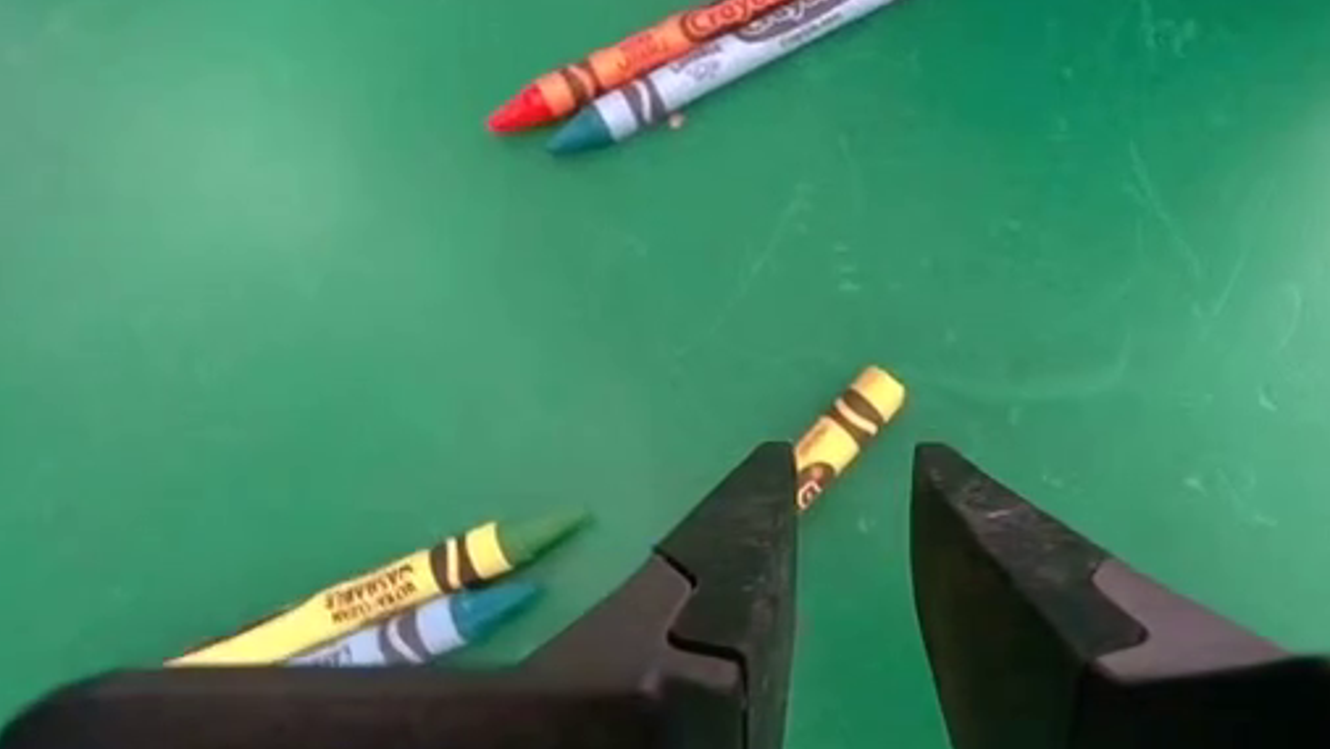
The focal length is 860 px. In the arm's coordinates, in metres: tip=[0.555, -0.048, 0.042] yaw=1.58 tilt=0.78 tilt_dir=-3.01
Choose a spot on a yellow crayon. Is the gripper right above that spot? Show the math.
Yellow crayon: pixel (850, 421)
Going straight down, the gripper lands at: (876, 542)
Error right in the picture ≈ -0.004 m
Error up in the picture ≈ 0.019 m
Picture right, in the arm's axes = (cos(yaw), sin(yaw)) = (cos(1.58), sin(1.58)) = (-0.009, 1.000)
Picture up, in the arm's axes = (-sin(yaw), cos(yaw)) = (-1.000, -0.009)
Move = error right * picture right + error up * picture up = -0.004 * (-0.009, 1.000) + 0.019 * (-1.000, -0.009) = (-0.019, -0.004) m
New position = tip + move = (0.555, -0.048) + (-0.019, -0.004) = (0.536, -0.052) m
Distance to move = sqrt((-0.019)^2 + (-0.004)^2) = 0.019 m
Lined up (within 0.02 m)? 0.019 < 0.02, so yes
